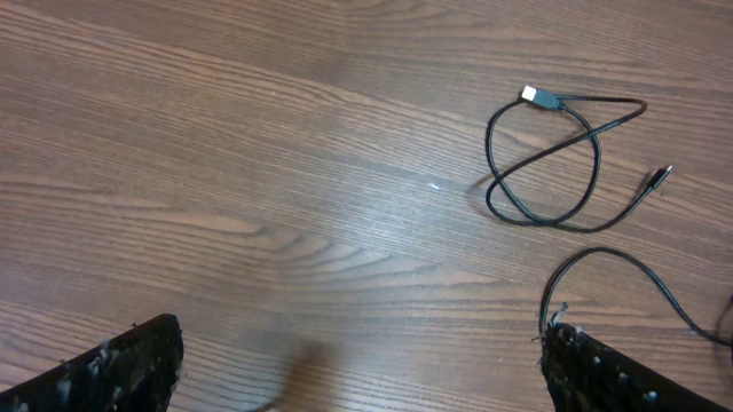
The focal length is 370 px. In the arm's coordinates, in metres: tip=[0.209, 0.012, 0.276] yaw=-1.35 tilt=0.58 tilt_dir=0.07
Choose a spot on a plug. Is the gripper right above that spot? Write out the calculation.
Plug: at (538, 96)
Spot straight below the gripper: (337, 272)
Gap right in the image ≈ 0.213 m
Gap up in the image ≈ 0.190 m
Image right, in the arm's axes = (cos(yaw), sin(yaw)) = (cos(-1.35), sin(-1.35)) = (0.219, -0.976)
Image up, in the arm's axes = (-sin(yaw), cos(yaw)) = (0.976, 0.219)
Move = gap right × image right + gap up × image up = 0.213 × (0.219, -0.976) + 0.190 × (0.976, 0.219) = (0.232, -0.166) m
Target = tip + move = (0.209, 0.012) + (0.232, -0.166) = (0.441, -0.154) m
Length of the move = √(0.232² + (-0.166)²) = 0.285 m
Lined up (within 0.02 m)? 0.285 ≥ 0.02, so no
